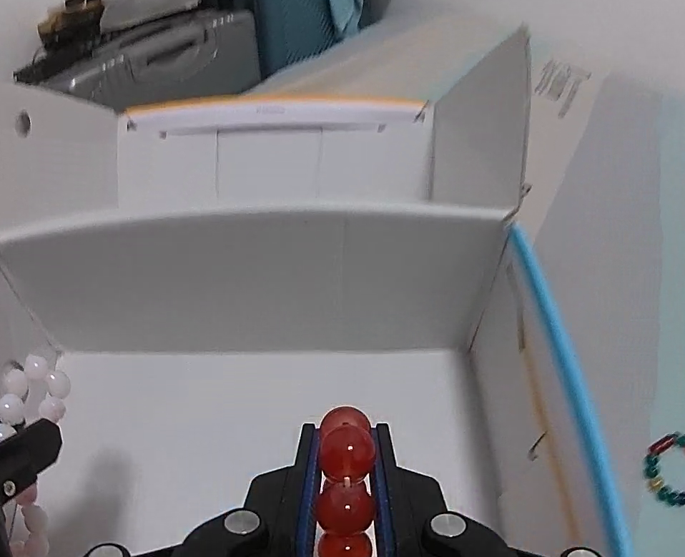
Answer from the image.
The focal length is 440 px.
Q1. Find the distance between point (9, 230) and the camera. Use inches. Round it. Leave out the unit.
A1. 9

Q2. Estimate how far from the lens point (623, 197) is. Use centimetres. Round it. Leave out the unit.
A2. 50

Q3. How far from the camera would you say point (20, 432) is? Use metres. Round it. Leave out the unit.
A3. 0.12

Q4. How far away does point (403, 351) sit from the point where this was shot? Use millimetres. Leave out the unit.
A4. 305

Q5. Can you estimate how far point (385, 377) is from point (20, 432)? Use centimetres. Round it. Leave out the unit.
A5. 22

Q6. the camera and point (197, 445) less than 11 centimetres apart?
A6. No.

